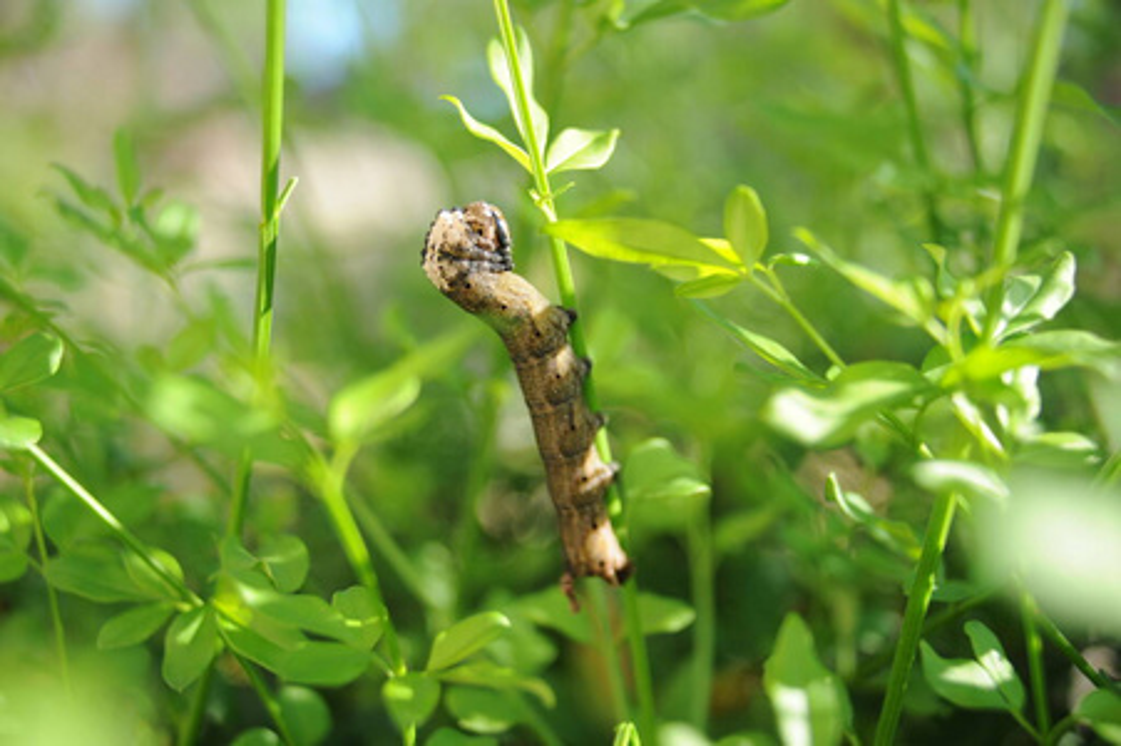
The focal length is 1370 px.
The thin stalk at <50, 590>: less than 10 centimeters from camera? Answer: no
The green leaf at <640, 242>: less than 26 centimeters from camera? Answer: yes
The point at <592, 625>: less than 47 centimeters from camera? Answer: yes
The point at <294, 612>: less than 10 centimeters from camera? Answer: no
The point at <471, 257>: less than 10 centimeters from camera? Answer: no
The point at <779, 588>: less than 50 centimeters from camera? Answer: yes
